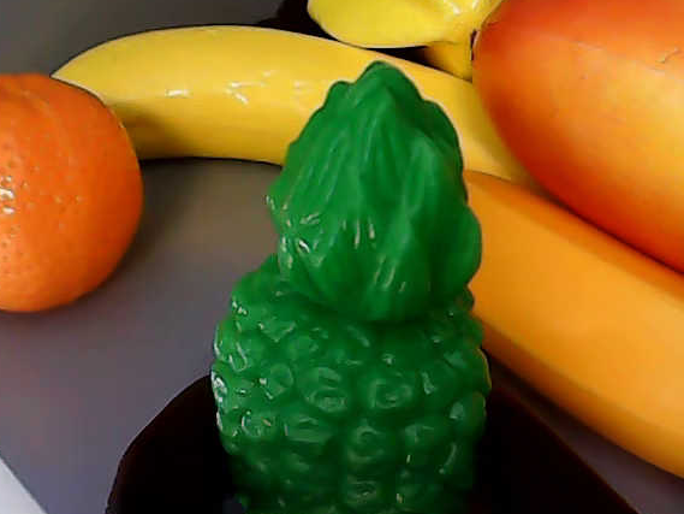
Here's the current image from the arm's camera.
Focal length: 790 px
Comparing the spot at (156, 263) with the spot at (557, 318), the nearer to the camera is the spot at (557, 318).
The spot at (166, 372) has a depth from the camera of 7 inches.
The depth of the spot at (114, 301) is 7 inches.
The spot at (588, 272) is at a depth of 6 inches.
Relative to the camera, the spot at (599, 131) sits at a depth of 6 inches.
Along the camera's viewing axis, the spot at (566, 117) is 6 inches out.
